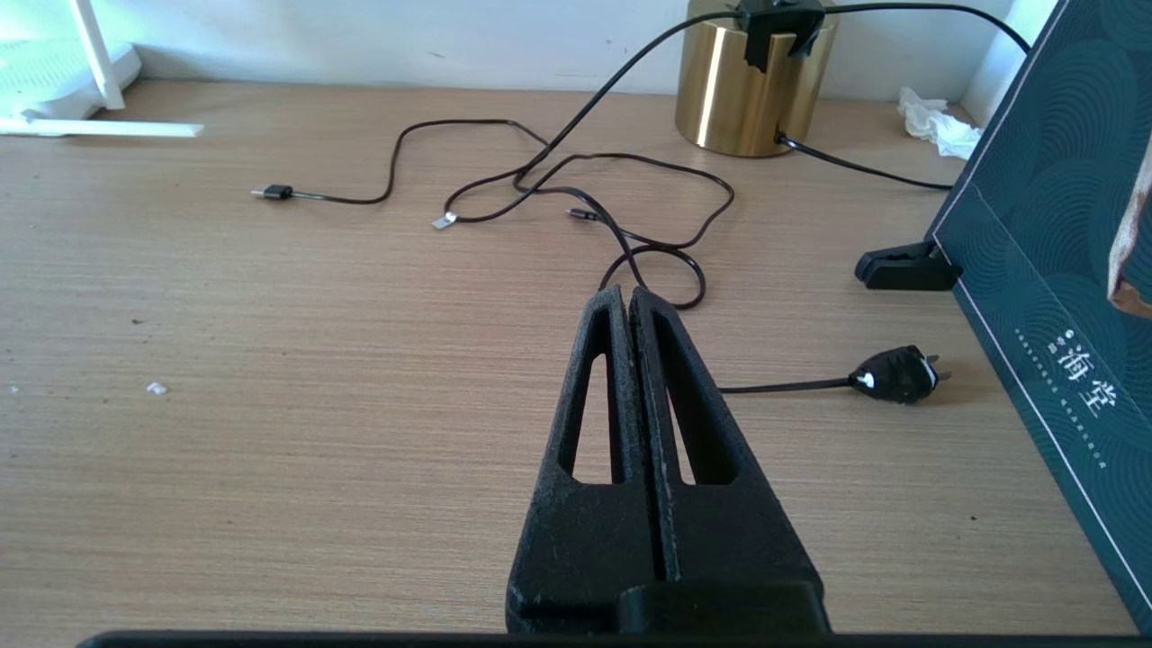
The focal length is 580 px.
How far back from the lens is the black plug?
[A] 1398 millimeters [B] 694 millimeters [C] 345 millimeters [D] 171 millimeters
C
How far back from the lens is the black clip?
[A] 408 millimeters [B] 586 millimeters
A
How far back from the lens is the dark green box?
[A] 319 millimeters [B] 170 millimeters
A
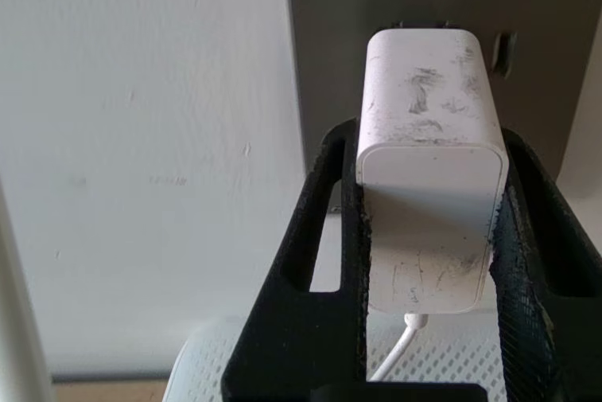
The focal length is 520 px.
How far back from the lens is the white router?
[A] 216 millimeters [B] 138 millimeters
A
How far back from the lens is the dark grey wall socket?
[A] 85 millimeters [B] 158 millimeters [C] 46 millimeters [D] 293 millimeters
B
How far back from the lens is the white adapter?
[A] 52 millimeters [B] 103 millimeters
B
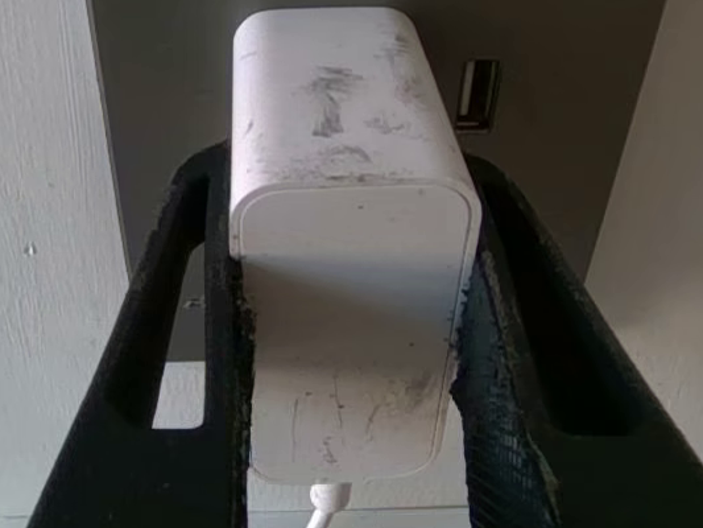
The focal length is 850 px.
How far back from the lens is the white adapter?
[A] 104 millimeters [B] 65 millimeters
A
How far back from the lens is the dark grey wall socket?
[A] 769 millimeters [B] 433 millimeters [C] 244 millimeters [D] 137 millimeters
D
